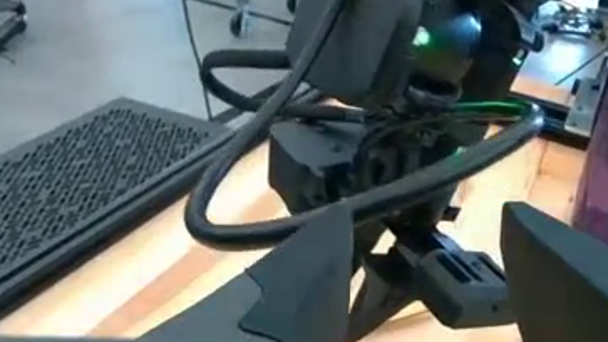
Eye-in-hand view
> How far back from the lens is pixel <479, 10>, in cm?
24.5 centimetres or so.
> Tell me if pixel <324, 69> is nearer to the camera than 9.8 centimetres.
no
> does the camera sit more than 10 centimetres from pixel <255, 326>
no
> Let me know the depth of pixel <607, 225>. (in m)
Estimated at 0.436 metres.
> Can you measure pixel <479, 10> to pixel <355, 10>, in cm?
Approximately 6.8 centimetres.
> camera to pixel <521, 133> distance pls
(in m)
It's roughly 0.164 metres from the lens.
